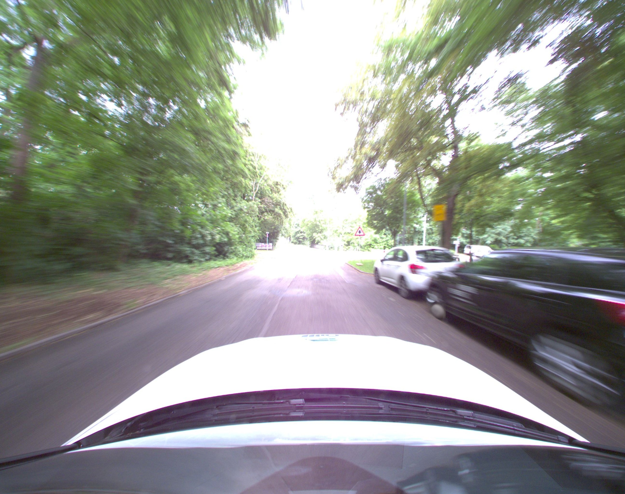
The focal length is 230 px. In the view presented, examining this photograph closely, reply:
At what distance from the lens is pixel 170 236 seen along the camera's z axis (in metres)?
11.5

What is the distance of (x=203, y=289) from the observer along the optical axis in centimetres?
809

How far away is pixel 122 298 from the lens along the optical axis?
599 cm

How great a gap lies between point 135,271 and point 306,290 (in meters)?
6.29

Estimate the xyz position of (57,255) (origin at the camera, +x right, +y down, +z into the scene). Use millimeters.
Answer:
(-7877, 285, 7113)

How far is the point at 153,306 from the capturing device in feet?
19.6

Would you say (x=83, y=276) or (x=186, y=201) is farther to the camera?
(x=186, y=201)

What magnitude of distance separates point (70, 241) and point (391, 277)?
1013 centimetres

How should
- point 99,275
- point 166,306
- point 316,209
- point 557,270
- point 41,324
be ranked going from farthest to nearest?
point 316,209
point 99,275
point 166,306
point 41,324
point 557,270

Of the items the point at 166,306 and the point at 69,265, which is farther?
the point at 69,265

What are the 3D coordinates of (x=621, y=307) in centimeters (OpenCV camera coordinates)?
(262, 52, 201)

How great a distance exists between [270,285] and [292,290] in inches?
52.8

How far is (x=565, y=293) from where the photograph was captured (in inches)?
97.8

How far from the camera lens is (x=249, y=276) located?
37.3ft

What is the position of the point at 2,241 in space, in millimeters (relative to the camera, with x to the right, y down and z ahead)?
(-7605, -109, 5662)

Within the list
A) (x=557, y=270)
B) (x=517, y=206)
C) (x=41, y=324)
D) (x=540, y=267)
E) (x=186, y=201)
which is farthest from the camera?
(x=517, y=206)

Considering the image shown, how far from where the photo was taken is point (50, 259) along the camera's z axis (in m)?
7.04

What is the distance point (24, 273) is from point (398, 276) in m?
10.1

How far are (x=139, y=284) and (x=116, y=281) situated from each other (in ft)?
2.09

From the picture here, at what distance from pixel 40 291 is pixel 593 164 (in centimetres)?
2265

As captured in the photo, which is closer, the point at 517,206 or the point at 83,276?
the point at 83,276

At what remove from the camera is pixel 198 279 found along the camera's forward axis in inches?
378

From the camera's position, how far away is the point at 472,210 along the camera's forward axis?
19.4m
